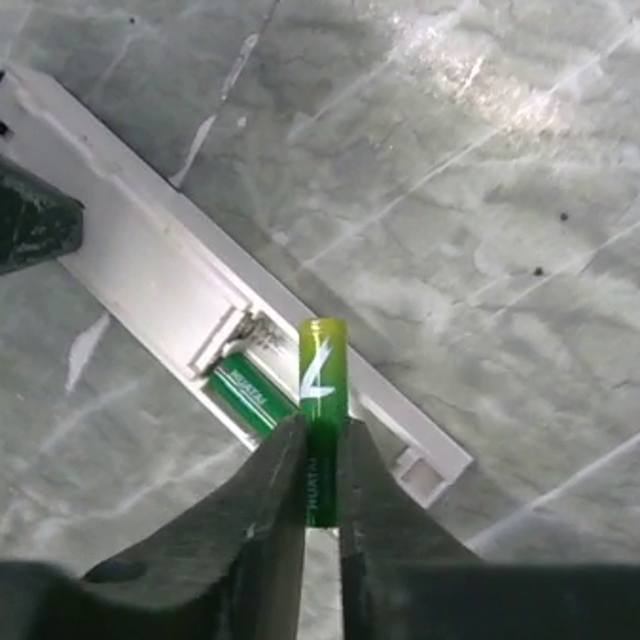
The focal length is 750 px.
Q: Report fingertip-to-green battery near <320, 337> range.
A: 2.0 cm
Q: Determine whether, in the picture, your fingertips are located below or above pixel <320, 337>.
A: below
